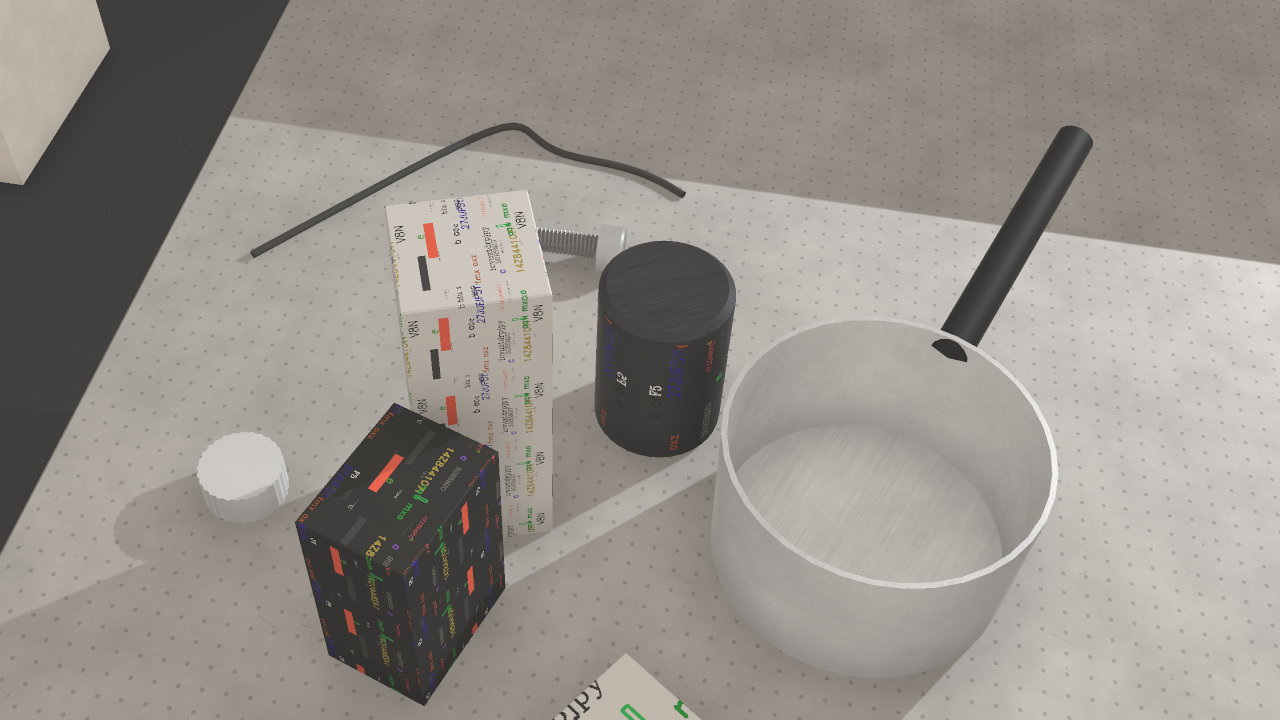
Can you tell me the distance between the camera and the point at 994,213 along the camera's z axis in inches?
37.96

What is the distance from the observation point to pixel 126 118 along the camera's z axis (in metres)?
2.320

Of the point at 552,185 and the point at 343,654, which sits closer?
the point at 343,654

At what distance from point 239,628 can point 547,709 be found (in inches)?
6.58

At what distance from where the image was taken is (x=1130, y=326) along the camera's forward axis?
0.904m

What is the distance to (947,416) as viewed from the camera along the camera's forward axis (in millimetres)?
802

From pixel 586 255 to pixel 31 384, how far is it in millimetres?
1337

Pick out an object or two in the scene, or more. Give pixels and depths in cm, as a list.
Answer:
- cap (243,477): 77.2 cm
- pot (889,471): 81.7 cm

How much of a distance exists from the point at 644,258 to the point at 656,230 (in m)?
0.172

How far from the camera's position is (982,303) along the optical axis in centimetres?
77.5

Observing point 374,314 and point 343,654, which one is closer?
point 343,654

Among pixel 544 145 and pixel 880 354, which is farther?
pixel 544 145

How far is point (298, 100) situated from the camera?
3.297 ft

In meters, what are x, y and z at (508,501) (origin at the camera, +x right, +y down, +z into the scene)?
(-0.070, 0.075, 0.754)

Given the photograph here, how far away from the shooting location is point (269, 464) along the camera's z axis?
778mm

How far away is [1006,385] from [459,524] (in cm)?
30.0

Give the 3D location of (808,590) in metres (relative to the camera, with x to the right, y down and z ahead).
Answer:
(0.082, 0.112, 0.688)

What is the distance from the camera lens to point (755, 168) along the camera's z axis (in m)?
0.982
